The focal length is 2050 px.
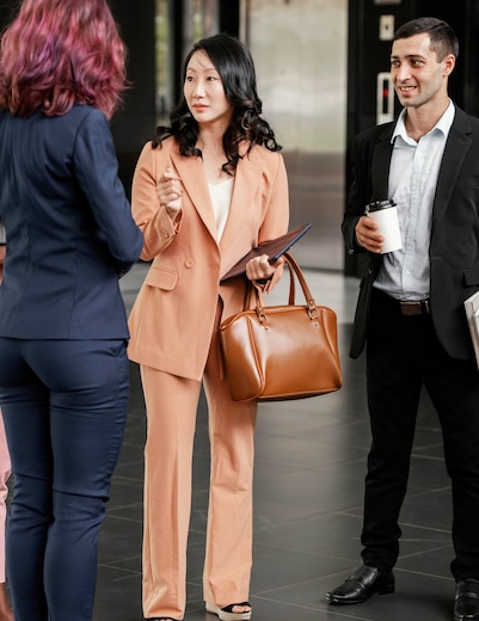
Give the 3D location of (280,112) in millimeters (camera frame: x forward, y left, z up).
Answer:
(20314, -404, 1964)

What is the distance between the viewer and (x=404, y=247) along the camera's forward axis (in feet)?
21.5

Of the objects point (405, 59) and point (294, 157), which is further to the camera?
point (294, 157)

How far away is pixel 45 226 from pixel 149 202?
129 centimetres

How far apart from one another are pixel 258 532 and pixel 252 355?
1.85 m

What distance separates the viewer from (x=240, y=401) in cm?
628

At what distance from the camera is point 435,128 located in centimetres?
653

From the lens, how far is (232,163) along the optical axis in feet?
20.7

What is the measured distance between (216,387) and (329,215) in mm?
13765

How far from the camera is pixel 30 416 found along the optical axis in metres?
5.11

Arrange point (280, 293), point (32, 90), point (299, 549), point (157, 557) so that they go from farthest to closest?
point (280, 293), point (299, 549), point (157, 557), point (32, 90)

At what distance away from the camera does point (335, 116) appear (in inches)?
784

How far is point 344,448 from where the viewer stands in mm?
10009

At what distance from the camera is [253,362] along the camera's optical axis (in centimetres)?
615

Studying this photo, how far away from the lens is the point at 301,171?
20305 millimetres

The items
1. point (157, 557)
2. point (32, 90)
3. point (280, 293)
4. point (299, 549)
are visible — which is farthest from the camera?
point (280, 293)

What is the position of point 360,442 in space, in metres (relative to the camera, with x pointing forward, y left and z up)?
(10.21, -0.60, -0.66)

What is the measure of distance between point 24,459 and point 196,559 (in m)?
2.30

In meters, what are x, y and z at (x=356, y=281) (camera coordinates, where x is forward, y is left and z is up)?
(19.09, -1.09, 0.27)

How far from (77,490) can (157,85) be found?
16.3 metres

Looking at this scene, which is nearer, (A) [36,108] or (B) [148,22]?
(A) [36,108]

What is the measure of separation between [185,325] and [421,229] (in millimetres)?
855

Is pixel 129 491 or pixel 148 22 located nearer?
pixel 129 491
